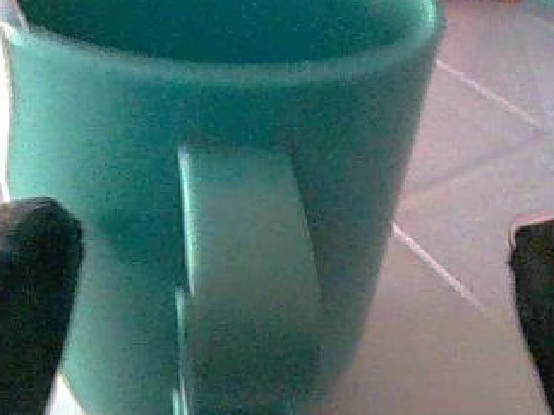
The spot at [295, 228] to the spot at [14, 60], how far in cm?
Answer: around 5 centimetres
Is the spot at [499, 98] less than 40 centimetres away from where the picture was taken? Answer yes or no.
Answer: yes
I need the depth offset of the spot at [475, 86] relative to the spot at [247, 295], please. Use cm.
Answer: around 25 centimetres
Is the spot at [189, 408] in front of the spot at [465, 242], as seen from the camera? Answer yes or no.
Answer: yes
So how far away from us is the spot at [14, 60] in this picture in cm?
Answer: around 10 centimetres
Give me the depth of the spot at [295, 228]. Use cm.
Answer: around 8 centimetres
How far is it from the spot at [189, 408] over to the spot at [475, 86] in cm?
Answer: around 27 centimetres
